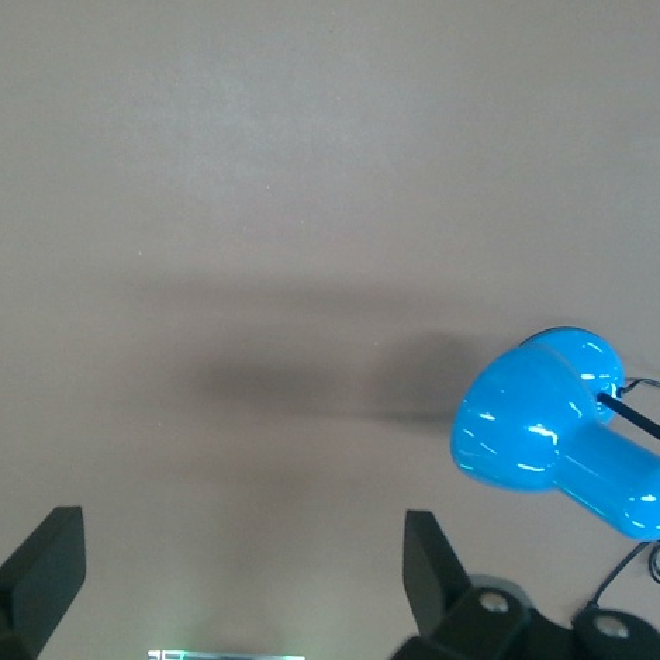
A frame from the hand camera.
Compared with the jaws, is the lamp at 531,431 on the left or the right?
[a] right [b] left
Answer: a
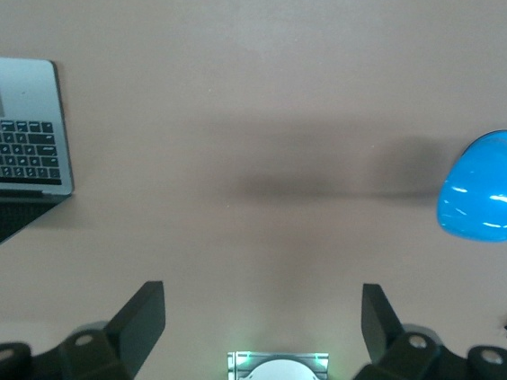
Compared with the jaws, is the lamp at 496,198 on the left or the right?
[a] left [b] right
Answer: b
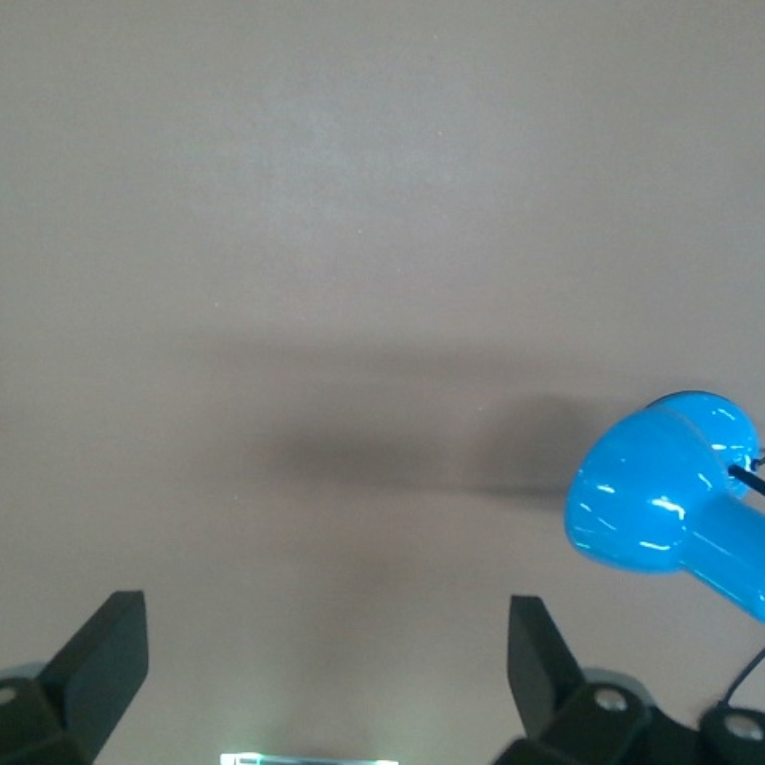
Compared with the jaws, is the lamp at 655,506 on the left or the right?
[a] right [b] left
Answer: a
